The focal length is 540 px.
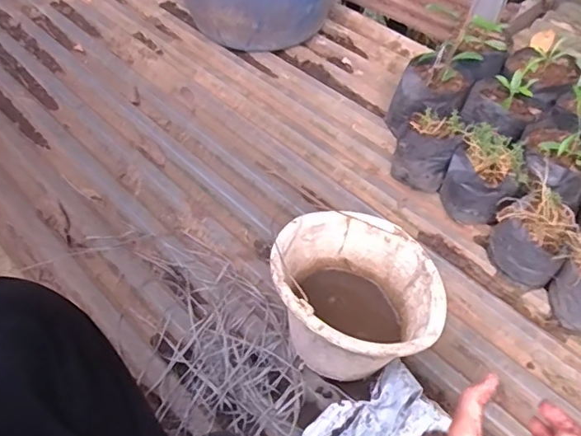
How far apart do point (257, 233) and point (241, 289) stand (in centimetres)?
15.1

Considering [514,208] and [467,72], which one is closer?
[514,208]

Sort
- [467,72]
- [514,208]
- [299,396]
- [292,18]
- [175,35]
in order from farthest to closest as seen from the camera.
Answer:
[175,35] > [292,18] > [467,72] > [514,208] > [299,396]

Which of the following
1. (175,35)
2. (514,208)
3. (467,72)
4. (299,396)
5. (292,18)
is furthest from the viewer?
(175,35)

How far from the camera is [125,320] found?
0.87m

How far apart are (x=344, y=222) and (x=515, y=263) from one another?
1.002 feet

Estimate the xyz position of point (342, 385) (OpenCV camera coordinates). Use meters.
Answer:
(0.078, 0.252, 0.805)

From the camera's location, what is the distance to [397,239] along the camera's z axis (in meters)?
0.80

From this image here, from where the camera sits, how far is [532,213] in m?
0.92

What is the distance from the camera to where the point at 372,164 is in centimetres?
115.6

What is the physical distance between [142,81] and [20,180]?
381 mm

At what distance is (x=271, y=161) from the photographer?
1.14 m

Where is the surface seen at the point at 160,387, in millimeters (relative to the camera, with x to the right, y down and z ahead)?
(-194, 253, 791)

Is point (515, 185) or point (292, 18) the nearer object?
point (515, 185)

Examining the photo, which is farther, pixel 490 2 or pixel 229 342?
pixel 490 2

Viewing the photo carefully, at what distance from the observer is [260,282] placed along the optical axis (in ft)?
3.06

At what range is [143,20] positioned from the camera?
57.35 inches

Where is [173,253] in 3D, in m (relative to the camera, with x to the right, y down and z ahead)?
(-0.209, 0.064, 0.947)

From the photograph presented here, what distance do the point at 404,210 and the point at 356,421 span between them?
460mm

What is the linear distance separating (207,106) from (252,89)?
125mm

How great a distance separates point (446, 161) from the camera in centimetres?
102.5

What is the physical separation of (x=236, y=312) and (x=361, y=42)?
89.4cm

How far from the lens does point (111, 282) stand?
92.6 cm
